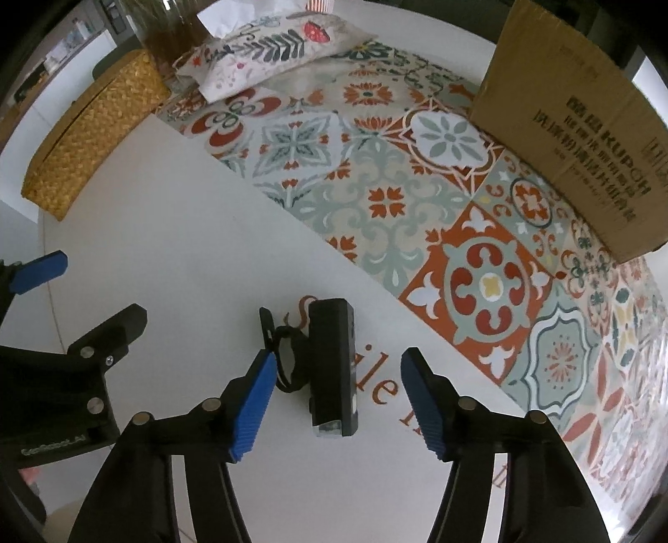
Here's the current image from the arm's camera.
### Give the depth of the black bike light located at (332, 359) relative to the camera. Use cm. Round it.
It's about 12cm away.

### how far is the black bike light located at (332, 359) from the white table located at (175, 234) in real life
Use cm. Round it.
roughly 16cm

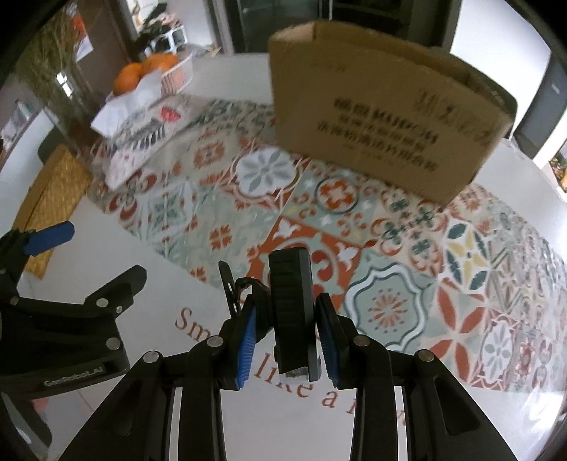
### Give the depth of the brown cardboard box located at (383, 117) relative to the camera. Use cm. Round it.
It's about 16cm away.

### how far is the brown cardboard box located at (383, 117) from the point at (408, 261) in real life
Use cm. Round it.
roughly 15cm

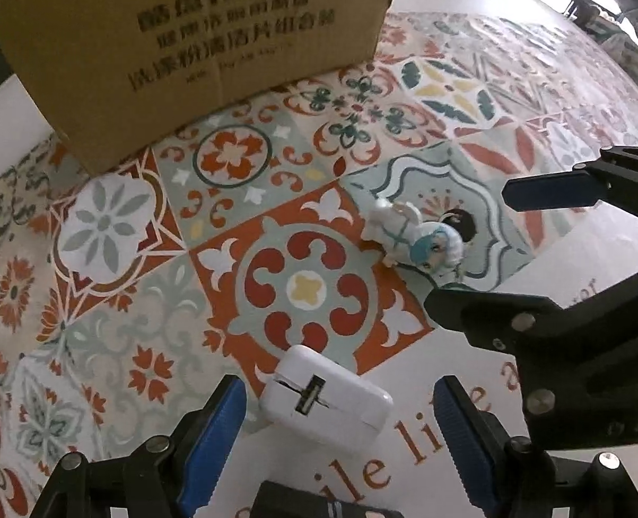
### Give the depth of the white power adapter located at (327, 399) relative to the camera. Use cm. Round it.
It's about 10cm away.

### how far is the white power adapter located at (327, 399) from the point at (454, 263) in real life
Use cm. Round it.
roughly 9cm

